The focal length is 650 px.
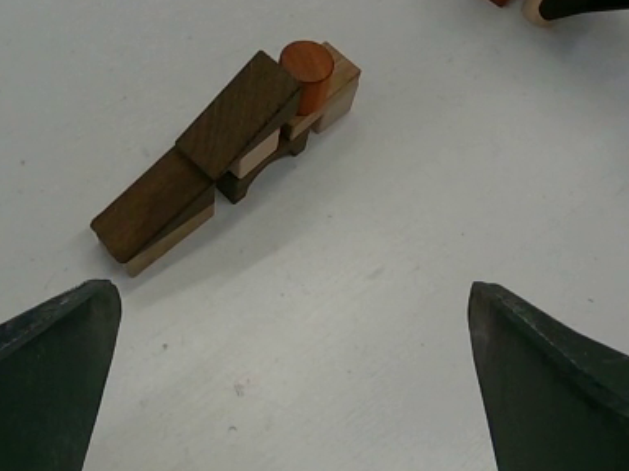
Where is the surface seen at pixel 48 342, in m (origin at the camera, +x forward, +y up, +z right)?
(0.113, -0.019, -0.047)

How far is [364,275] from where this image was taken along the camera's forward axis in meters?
0.374

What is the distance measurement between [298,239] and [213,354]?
0.271 feet

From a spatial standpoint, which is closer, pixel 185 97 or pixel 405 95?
pixel 185 97

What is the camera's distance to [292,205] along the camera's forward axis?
0.385 m

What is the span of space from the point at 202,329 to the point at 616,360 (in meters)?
0.275

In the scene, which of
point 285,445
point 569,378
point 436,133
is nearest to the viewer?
point 569,378

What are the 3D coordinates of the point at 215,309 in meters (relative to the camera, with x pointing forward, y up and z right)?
(0.353, -0.041, -0.054)

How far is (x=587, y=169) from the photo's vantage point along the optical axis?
42.8cm

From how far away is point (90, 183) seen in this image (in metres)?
0.371

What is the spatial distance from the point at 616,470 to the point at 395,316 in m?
0.291

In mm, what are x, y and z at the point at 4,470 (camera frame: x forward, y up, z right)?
(98, -36, -47)

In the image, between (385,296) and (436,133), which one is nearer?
(385,296)

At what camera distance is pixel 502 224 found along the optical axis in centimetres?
40.1

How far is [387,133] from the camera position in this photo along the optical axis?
1.365 ft

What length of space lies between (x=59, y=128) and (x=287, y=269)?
16.1 cm

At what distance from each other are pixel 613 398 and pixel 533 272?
1.064 ft

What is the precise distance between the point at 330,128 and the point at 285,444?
0.639 feet

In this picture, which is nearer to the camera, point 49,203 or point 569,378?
point 569,378

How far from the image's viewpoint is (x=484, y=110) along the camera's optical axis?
435 millimetres

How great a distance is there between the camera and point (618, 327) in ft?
1.260

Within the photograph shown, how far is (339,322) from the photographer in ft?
1.181

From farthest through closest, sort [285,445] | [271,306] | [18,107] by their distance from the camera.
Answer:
[18,107] > [271,306] > [285,445]
